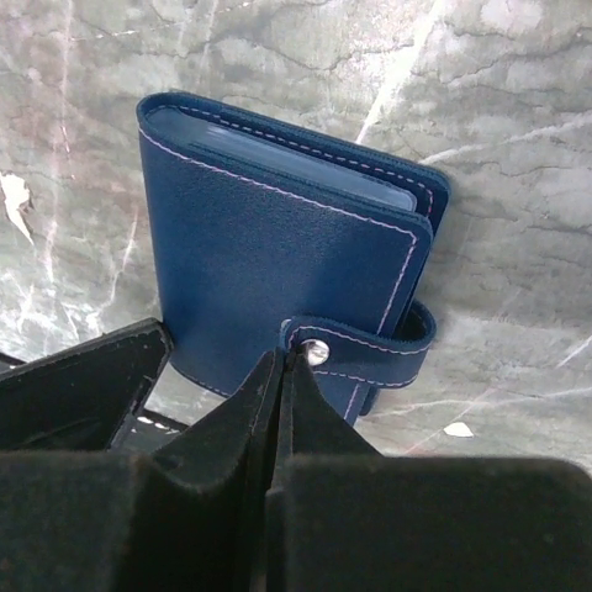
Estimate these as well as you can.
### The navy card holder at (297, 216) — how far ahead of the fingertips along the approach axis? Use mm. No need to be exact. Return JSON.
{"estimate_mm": 10}

